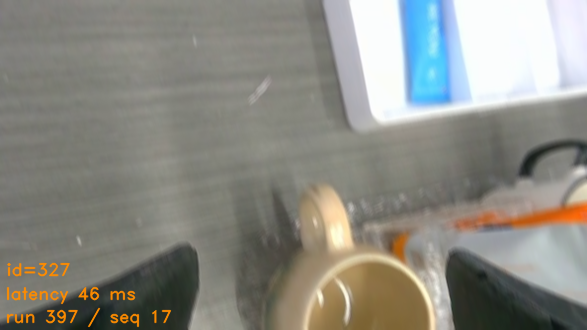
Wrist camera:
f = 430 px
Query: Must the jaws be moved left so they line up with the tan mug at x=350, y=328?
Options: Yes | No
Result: No
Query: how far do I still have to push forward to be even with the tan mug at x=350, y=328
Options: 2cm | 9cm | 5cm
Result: 5cm
